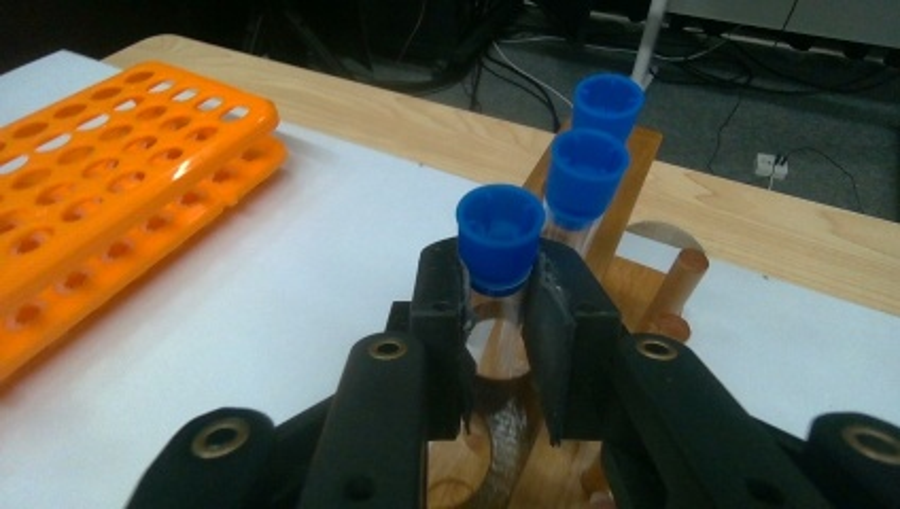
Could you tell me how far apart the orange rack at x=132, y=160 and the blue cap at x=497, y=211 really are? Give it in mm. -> ~235 mm
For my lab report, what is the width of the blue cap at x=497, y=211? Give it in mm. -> ~12 mm
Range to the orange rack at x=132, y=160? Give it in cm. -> ~23.3 cm
